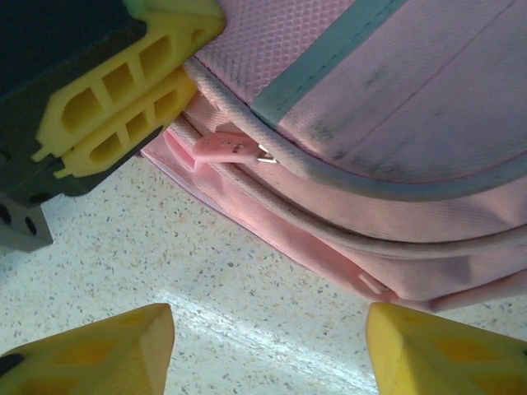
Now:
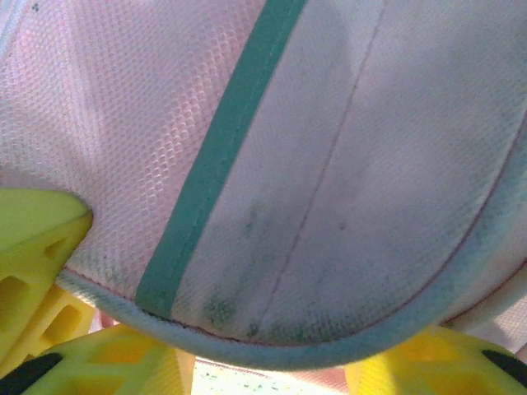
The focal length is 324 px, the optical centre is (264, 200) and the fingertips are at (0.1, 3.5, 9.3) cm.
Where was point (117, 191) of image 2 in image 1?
[255, 11]
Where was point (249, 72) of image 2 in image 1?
out of view
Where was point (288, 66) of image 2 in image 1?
out of view
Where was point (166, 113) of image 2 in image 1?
out of view
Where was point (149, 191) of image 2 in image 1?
[284, 22]
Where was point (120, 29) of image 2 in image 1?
out of view
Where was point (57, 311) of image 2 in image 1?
[169, 89]
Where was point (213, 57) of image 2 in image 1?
out of view
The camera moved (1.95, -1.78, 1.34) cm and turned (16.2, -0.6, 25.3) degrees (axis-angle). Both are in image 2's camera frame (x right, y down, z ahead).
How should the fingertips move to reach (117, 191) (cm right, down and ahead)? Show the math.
In image 1: (255, 11)
Lens distortion: small
Corrected for the turn = (255, 11) rotated by (-16.2, 0.6, -25.3) degrees = (206, 135)
Shift in x = 206 - 117 = 89 px
Pixels from centre = 206 - 264 = -58 px
Depth = (focal length · move right - pixels from centre · move ahead) / shift = (324 · 1.95 - (-58) · 1.34) / 89 = (631.8 - (-77.72)) / 89 = 709.52 / 89 = 8.0 cm
Right of the camera = (x - centre x) · depth / focal length = (117 - 264) · 8.0 / 324 = -3.6 cm
Down from the camera = (y - centre y) · depth / focal length = (191 - 200) · 8.0 / 324 = -0.2 cm
Offset = (right, down, depth) - fingertips = (-3.6, -0.2, 8.0) - (0.1, 3.5, 9.3) = (-3.7, -3.7, -1.3) cm
If I closed now, would that point be between the fingertips? no
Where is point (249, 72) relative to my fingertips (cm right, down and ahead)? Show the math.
In image 1: out of view, so can't triangulate
Depth by eye ≈ 7.8 cm
Right of the camera = (x - centre x) · depth / focal length = (249 - 264) · 7.8 / 324 = -0.4 cm
Down from the camera = (y - centre y) · depth / focal length = (72 - 200) · 7.8 / 324 = -3.1 cm
Offset = (right, down, depth) - fingertips = (-0.4, -3.1, 7.8) - (0.1, 3.5, 9.3) = (-0.5, -6.6, -1.5) cm
If I closed now, would that point be between the fingertips? no
